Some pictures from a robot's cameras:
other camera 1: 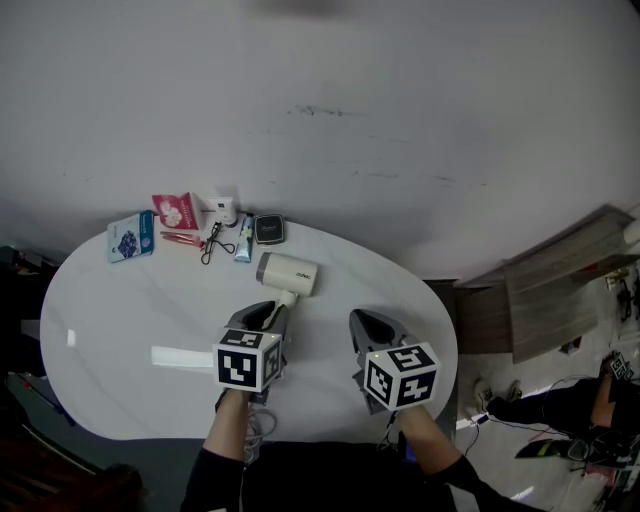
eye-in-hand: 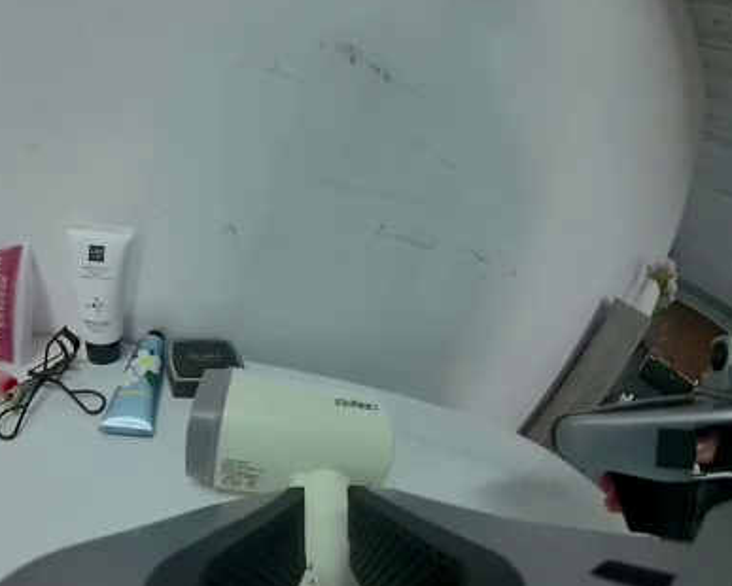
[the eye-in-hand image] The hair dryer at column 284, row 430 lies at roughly 5.0 inches from the camera.
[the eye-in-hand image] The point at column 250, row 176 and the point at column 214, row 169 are 1.2 inches apart.
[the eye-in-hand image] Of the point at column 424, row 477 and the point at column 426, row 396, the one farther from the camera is the point at column 426, row 396.
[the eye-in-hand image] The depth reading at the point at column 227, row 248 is 9.6 inches.
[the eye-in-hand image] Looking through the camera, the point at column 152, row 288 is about 8.5 inches away.
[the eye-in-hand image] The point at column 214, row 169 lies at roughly 8.5 inches from the camera.
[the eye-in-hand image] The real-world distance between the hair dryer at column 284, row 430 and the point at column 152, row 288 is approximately 7.6 inches.
